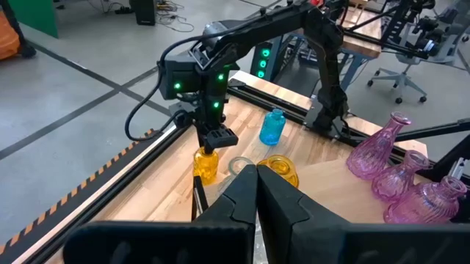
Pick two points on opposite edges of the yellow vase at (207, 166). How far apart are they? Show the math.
Physical size ≈ 5.6 cm
Opposite edges: (193, 165), (216, 167)
Size in pixels = √((216 − 193)² + (167 − 165)²) = 23 px
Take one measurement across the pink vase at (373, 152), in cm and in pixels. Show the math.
Physical size ≈ 14.5 cm
Opposite edges: (355, 174), (405, 116)
Size in pixels = √((405 − 355)² + (174 − 116)²) = 77 px
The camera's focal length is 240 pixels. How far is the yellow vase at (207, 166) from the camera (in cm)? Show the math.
Distance = focal length × physical size ÷ size in pixels = 240 × 5.6 ÷ 23 = 58.4 cm
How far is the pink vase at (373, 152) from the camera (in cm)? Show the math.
Distance = focal length × physical size ÷ size in pixels = 240 × 14.5 ÷ 77 = 45.2 cm
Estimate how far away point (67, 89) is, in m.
2.091
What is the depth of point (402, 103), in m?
2.635
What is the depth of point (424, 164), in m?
0.391
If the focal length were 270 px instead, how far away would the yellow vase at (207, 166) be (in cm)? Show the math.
Distance = focal length × physical size ÷ size in pixels = 270 × 5.6 ÷ 23 = 65.7 cm
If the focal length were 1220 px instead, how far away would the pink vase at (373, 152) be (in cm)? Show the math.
Distance = focal length × physical size ÷ size in pixels = 1220 × 14.5 ÷ 77 = 229.7 cm
